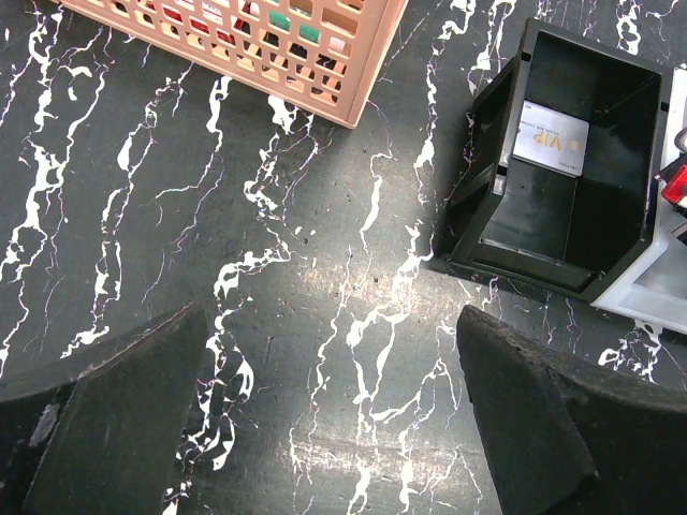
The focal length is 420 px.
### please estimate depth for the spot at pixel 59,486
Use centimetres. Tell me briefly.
Around 7.2 centimetres.

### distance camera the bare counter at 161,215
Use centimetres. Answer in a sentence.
The depth is 32.0 centimetres.

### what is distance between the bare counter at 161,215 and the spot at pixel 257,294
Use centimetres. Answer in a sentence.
I'd say 9.5 centimetres.

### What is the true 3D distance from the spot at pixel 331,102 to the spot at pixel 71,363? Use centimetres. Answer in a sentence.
That's roughly 29.3 centimetres.

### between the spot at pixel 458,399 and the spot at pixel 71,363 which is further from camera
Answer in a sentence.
It would be the spot at pixel 458,399.

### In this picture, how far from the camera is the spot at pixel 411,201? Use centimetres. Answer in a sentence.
The spot at pixel 411,201 sits about 34.8 centimetres away.

